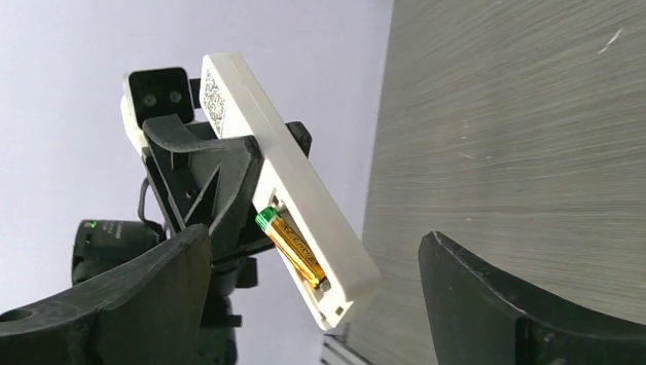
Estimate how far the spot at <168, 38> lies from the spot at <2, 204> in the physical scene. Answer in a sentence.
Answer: The segment joining the spot at <2, 204> and the spot at <168, 38> has a length of 35.6 cm.
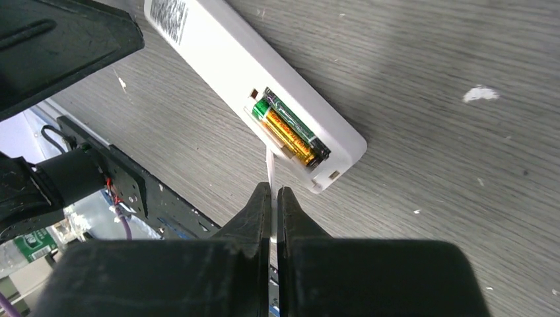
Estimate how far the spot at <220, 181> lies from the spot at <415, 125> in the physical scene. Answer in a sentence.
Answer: The segment joining the spot at <415, 125> and the spot at <220, 181> has a length of 16.2 cm.
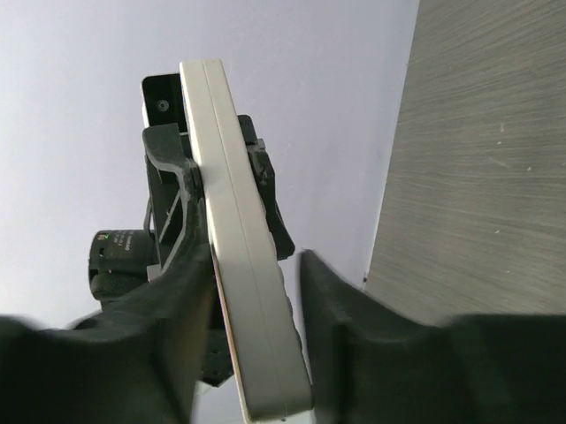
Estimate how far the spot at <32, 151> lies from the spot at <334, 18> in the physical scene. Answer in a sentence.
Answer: The segment joining the spot at <334, 18> and the spot at <32, 151> has a length of 58.5 cm.
